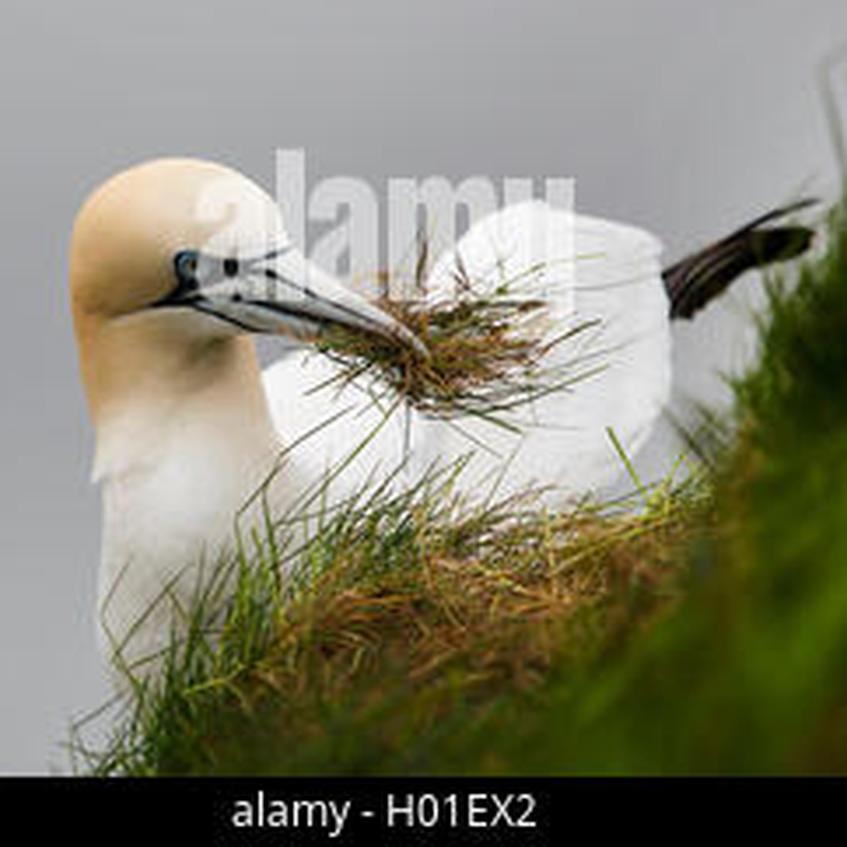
Along the camera's viewing axis, the clump of grass in beak is 1.041 m out.
